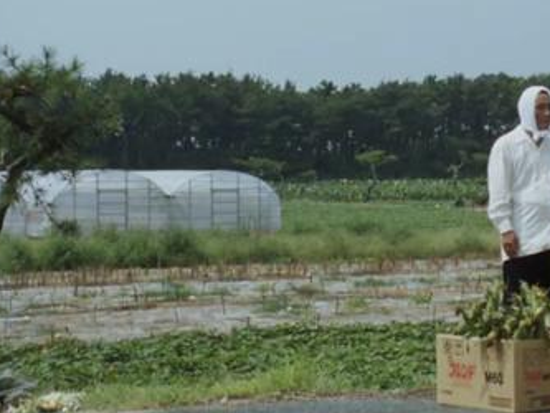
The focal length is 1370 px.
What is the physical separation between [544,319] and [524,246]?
2.38 feet

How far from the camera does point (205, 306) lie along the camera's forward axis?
20.5 metres

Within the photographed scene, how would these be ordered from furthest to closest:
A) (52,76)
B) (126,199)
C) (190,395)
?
(126,199) → (52,76) → (190,395)

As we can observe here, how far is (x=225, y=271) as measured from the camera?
87.1ft

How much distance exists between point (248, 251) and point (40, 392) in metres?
18.5

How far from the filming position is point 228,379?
11080 mm

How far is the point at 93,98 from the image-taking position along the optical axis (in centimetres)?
1198

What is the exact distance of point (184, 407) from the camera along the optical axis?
323 inches

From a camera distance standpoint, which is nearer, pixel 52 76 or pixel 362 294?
pixel 52 76

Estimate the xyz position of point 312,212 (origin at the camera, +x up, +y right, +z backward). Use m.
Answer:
(-0.23, 1.49, -53.65)

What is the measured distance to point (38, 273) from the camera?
1052 inches

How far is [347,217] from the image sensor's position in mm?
47669

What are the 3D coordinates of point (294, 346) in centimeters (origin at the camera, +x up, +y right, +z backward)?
(-142, 20, -1393)

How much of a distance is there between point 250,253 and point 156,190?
952 centimetres

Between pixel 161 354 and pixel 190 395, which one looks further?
pixel 161 354

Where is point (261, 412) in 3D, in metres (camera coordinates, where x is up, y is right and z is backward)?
(-1.14, -0.07, -7.63)

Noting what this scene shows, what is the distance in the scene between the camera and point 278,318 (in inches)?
727

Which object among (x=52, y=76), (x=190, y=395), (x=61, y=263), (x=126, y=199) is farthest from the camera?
(x=126, y=199)

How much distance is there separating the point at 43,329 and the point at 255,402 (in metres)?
9.76

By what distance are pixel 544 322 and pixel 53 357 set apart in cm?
724

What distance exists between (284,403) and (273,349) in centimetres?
557

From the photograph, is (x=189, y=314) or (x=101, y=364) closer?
(x=101, y=364)

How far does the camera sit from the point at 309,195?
76.2 metres
